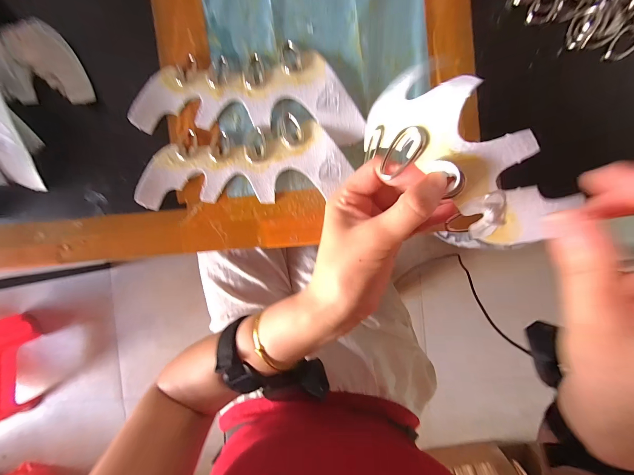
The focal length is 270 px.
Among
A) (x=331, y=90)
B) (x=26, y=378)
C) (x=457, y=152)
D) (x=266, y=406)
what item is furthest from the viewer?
(x=26, y=378)

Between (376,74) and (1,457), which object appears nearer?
(376,74)

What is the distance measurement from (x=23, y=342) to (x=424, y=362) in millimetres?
1449

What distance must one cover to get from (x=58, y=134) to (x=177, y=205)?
0.141 metres

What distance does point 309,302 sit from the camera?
0.613 ft

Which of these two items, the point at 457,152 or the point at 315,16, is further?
the point at 315,16

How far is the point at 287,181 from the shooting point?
260mm

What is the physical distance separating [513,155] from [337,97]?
156 mm

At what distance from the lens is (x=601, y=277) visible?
118 mm

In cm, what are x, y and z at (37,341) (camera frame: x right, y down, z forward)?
(-108.4, 40.4, 103.1)

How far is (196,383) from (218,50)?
31.4 cm

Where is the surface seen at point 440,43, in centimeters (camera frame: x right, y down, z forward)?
(11.5, -18.0, 24.7)

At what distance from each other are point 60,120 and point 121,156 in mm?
66

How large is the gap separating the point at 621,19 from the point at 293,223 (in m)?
0.339

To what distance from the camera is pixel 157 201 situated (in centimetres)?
26.5

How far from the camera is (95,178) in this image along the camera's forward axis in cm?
27.2

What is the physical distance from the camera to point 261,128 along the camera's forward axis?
255mm

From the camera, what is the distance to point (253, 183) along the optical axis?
0.257m

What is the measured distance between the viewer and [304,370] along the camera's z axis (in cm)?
24.9

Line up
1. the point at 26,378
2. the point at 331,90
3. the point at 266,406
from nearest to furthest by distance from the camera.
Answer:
the point at 331,90 → the point at 266,406 → the point at 26,378

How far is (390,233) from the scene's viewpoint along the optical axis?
15.5 centimetres

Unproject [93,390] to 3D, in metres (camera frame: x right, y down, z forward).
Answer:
(-0.970, 0.664, 1.152)
